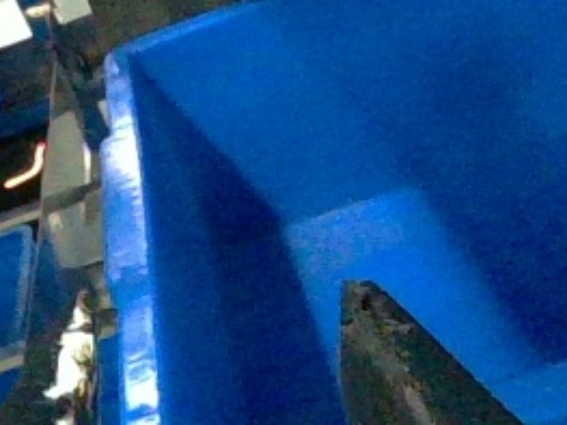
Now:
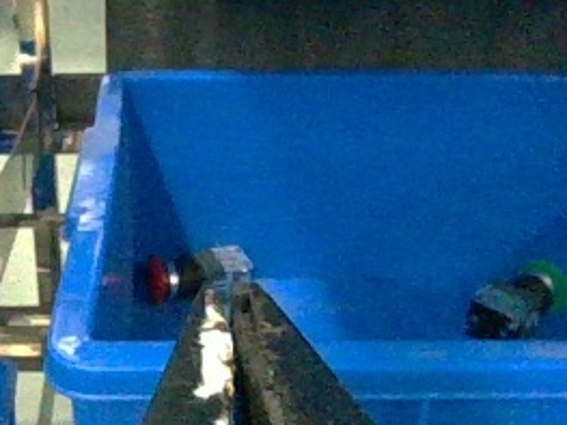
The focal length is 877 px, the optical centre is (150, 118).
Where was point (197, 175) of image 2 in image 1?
[244, 123]
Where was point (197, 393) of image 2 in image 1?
on the gripper
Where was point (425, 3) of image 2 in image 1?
out of view
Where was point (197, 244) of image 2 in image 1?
[270, 192]
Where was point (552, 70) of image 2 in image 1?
out of view
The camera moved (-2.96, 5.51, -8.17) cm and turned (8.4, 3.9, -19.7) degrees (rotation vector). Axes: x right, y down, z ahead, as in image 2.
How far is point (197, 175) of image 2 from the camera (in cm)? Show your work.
Same point in image 1: (244, 123)
Lens distortion: small
Without the rotation = (244, 123) rotated by (-8.4, -3.9, 19.7) degrees = (157, 271)
Shift in y = 271 − 175 = 96 px
Pixels from centre = 271 − 118 = 153 px
Depth = (focal length × move down − pixels from centre × move ahead) ÷ shift = (877 × 5.51 − 153 × (-8.17)) ÷ 96 = (4832.27 − (-1250.01)) ÷ 96 = 6082.28 ÷ 96 = 63.4 cm
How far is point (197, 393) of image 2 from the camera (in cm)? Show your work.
Same point in image 1: it moves with the camera, so can't triangulate
Depth by eye ≈ 7.8 cm
